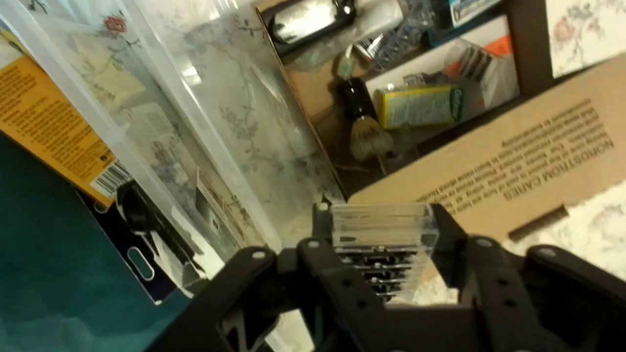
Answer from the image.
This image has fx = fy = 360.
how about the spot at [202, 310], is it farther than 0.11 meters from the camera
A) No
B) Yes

A

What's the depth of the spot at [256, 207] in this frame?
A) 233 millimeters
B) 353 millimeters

A

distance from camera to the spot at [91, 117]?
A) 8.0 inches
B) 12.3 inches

A

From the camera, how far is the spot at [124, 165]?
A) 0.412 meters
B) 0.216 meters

B

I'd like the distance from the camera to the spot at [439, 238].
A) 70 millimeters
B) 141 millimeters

B

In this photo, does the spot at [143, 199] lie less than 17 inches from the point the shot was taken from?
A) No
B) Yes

B

